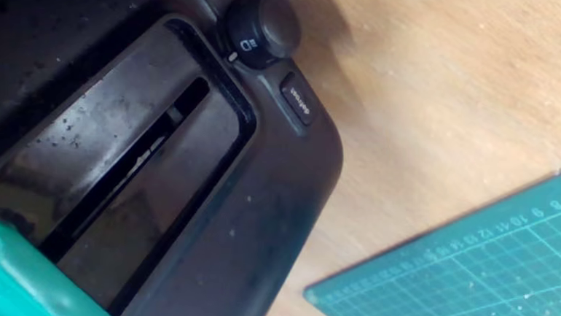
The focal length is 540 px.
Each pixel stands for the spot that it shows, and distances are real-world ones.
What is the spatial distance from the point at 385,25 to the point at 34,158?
0.647 feet

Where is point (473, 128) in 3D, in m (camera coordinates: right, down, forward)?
(0.118, -0.018, 0.323)

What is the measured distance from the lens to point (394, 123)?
350 mm

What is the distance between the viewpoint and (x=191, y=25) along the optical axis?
25.2 cm

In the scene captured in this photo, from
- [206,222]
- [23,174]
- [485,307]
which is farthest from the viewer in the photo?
[485,307]

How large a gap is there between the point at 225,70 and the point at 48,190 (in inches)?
3.94

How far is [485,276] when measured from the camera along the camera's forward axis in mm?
404

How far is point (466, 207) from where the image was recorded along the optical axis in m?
0.370

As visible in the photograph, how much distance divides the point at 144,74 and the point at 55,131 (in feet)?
0.152

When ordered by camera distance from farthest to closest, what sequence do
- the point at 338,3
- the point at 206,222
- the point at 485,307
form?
the point at 485,307 → the point at 338,3 → the point at 206,222

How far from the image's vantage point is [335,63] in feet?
1.116

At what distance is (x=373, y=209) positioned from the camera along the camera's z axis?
1.377 feet

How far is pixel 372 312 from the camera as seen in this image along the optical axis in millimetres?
514

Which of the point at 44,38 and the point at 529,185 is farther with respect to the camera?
the point at 529,185

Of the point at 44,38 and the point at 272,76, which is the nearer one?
the point at 44,38

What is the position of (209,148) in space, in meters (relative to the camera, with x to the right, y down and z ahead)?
(-0.033, -0.004, 0.252)

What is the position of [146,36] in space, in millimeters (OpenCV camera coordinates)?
(-58, -52, 235)

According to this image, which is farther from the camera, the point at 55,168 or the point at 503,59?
the point at 503,59

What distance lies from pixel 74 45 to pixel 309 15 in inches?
6.05

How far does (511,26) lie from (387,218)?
0.631ft

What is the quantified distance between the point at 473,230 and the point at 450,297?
8.9cm

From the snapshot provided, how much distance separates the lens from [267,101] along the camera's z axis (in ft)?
0.925

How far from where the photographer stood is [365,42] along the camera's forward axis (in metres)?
0.319
